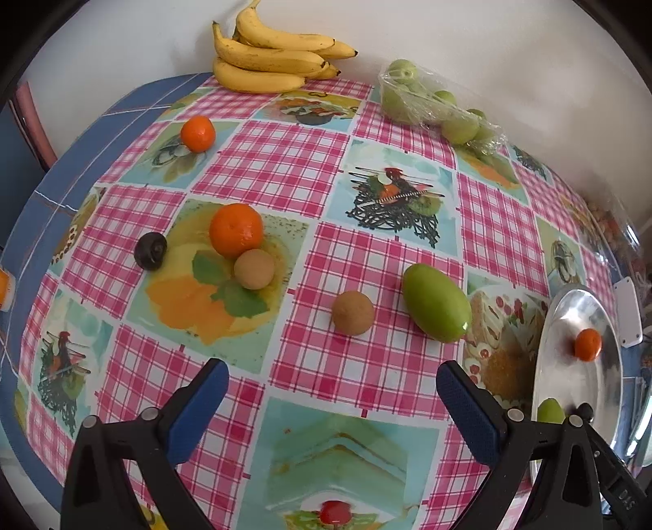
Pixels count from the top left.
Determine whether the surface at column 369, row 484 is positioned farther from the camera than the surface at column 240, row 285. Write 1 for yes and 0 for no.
0
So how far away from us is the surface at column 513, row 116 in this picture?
273 millimeters.
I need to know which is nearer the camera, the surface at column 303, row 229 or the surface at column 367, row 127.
Pretty sure it's the surface at column 303, row 229.
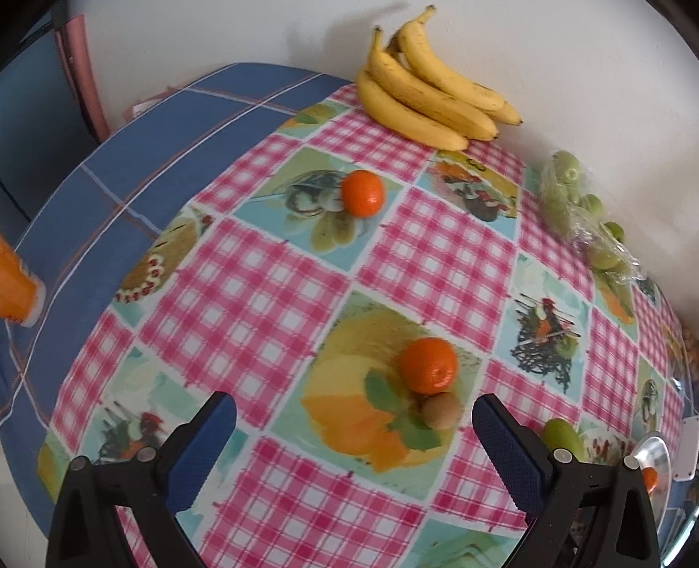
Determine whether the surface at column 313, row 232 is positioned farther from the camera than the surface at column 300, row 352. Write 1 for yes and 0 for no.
1
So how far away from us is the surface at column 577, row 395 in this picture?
189 millimeters.
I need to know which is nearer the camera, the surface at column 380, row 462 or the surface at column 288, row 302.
Pretty sure it's the surface at column 380, row 462.
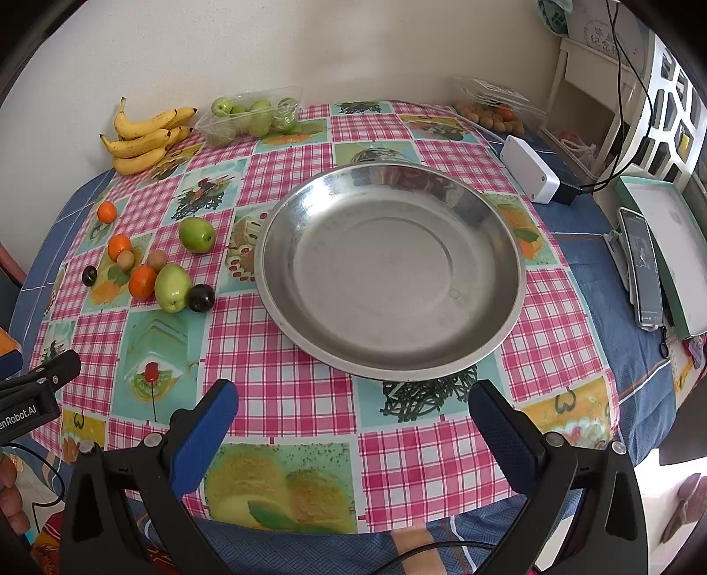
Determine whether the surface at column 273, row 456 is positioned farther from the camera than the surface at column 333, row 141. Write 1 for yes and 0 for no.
0
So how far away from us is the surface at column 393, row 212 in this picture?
274 millimeters.
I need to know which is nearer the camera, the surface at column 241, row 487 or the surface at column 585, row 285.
Pretty sure it's the surface at column 241, row 487.
